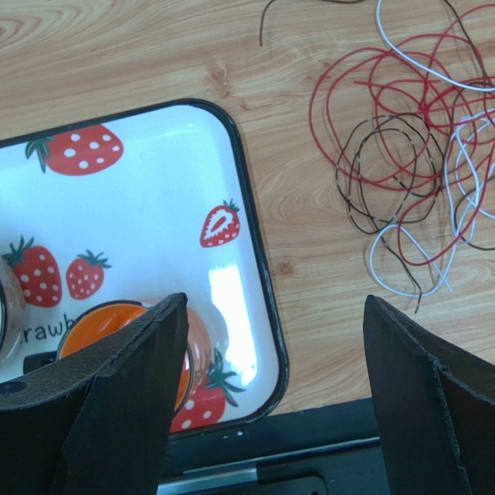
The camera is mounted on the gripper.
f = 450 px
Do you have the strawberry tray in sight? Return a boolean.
True
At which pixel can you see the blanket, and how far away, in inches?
Not in this picture.
